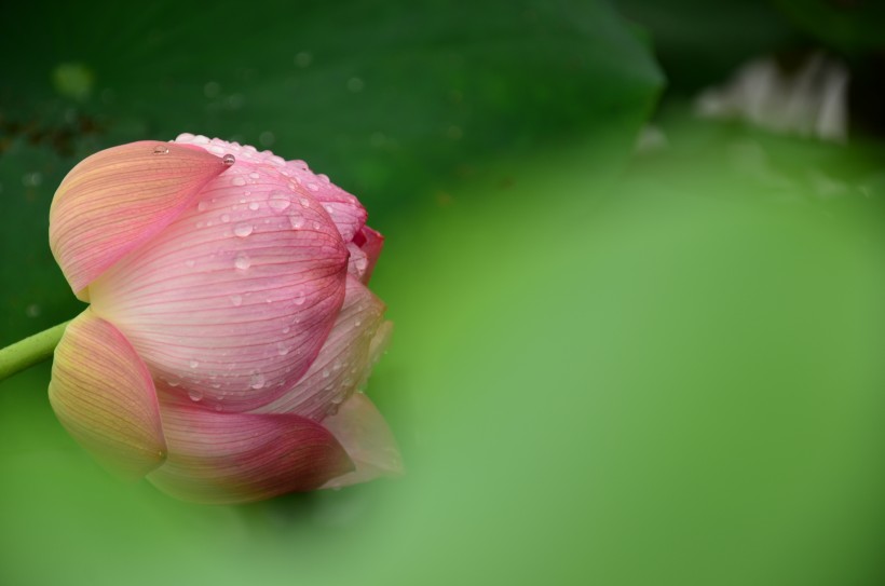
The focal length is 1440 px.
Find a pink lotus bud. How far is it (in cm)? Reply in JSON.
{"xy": [218, 322], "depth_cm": 41.2}
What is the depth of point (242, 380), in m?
0.414
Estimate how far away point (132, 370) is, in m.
0.413
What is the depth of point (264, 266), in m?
0.415
